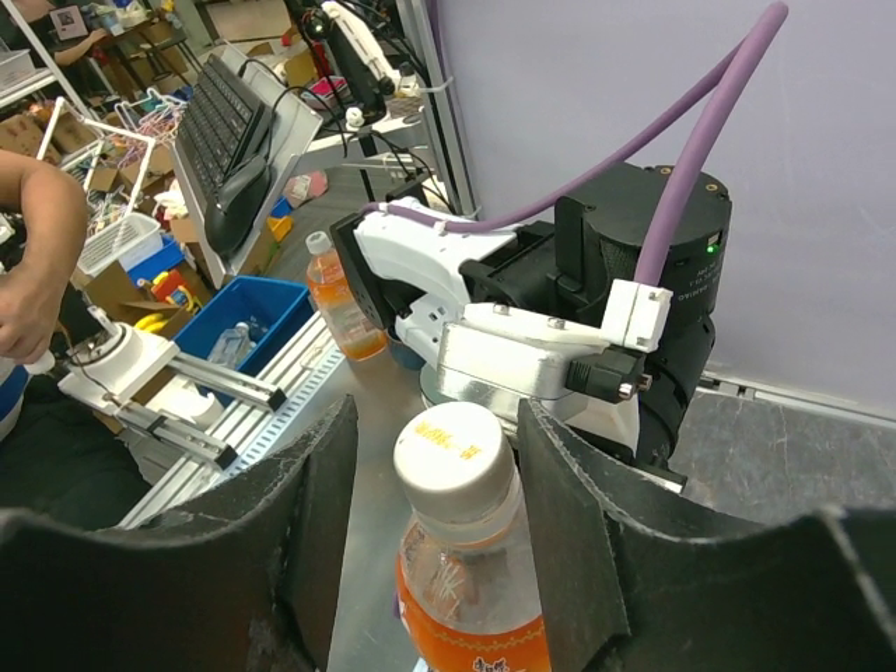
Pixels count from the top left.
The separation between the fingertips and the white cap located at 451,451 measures 1.5 cm.
